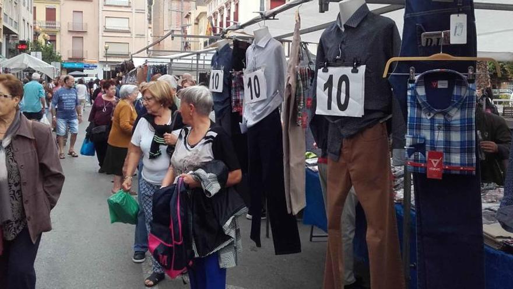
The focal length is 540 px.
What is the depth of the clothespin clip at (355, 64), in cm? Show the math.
Endpoints: (357, 57), (354, 73)
Real span ≈ 9.7 cm
Span in pixels = sqrt((357 - 354)^2 + (73 - 57)^2) = 16 px
Distance = focal length * real span / span in pixels = 540 * 9.7 / 16 = 327.4 cm
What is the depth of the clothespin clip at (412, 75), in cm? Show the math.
Endpoints: (412, 66), (411, 82)
Real span ≈ 8.1 cm
Span in pixels = sqrt((412 - 411)^2 + (82 - 66)^2) = 16 px
Distance = focal length * real span / span in pixels = 540 * 8.1 / 16 = 273.4 cm
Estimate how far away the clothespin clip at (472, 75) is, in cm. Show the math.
Endpoints: (471, 65), (471, 83)
Real span ≈ 8.4 cm
Span in pixels = 83 - 65 = 18 px
Distance = focal length * real span / span in pixels = 540 * 8.4 / 18 = 252.0 cm
